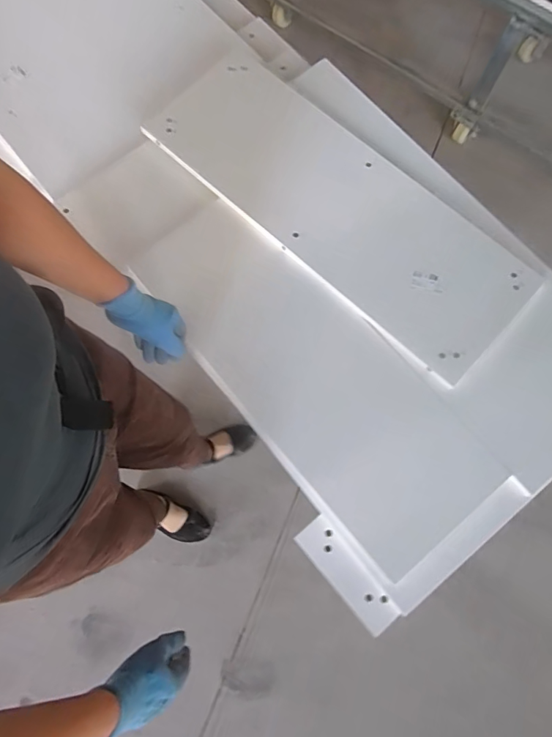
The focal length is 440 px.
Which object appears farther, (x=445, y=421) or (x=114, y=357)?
(x=445, y=421)

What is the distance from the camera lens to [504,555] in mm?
1282

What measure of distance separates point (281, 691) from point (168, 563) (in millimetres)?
480

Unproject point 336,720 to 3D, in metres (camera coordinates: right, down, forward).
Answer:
(0.163, 0.952, 1.165)

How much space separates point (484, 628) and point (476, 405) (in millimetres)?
834

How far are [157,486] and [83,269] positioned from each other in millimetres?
916

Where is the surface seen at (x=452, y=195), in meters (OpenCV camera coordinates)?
(0.339, -0.331, 0.873)

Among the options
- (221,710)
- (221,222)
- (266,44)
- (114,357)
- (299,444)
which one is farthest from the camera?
(221,710)

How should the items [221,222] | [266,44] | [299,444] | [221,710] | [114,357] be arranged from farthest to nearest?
[221,710]
[266,44]
[221,222]
[299,444]
[114,357]

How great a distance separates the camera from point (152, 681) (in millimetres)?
498

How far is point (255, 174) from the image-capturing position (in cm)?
88.7

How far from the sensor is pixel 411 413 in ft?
2.52

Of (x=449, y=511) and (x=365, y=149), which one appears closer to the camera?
(x=449, y=511)

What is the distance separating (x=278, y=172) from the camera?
885mm

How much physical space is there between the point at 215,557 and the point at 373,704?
0.58 metres

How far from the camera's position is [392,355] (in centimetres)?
79.1

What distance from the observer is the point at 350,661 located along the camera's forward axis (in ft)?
3.96

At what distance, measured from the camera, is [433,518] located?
0.73m

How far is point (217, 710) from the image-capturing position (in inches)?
47.18

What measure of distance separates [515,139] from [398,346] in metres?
1.18

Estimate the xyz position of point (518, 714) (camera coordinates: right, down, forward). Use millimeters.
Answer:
(634, 904, 1135)

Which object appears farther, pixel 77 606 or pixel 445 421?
pixel 77 606

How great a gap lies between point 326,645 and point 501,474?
81.2 centimetres
